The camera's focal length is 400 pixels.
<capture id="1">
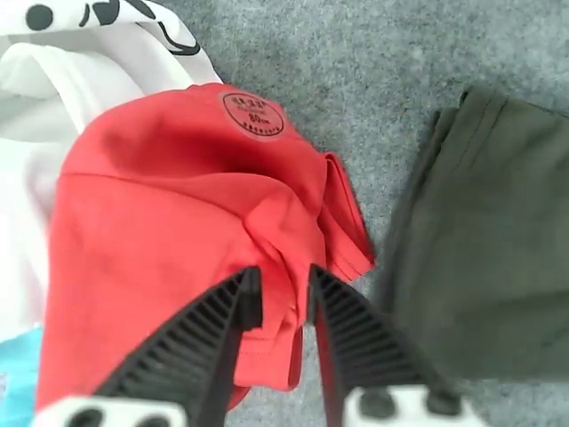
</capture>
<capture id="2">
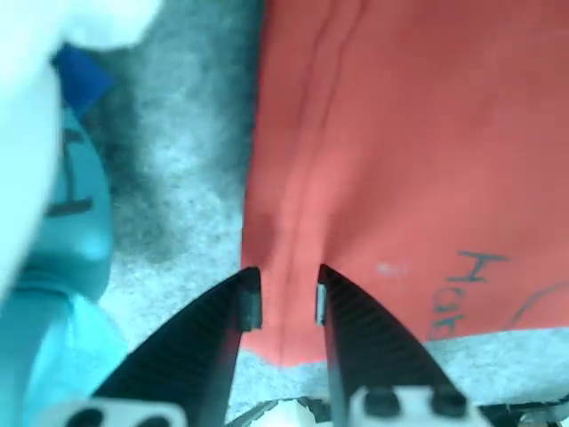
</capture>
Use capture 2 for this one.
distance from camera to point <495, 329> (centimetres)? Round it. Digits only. 20
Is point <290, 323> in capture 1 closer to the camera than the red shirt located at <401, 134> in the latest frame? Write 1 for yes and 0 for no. 0
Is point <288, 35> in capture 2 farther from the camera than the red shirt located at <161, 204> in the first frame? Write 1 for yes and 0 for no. 0
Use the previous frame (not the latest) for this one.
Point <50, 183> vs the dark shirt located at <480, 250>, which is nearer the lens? point <50, 183>
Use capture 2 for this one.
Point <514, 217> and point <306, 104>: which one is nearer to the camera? point <306, 104>
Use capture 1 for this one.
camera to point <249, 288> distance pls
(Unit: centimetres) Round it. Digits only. 12
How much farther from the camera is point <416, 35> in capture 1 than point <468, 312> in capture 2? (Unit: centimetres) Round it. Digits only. 4
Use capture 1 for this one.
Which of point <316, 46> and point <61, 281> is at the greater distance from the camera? point <316, 46>
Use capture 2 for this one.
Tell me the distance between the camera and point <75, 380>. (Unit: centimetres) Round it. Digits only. 11
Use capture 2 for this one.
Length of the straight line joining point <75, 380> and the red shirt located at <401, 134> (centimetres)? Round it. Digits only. 11
